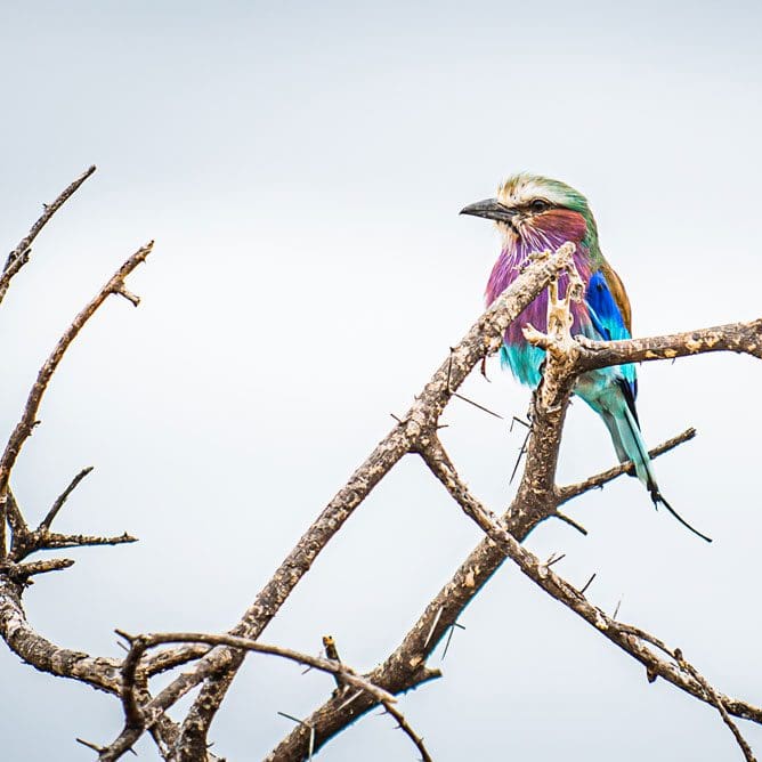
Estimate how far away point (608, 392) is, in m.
10.250
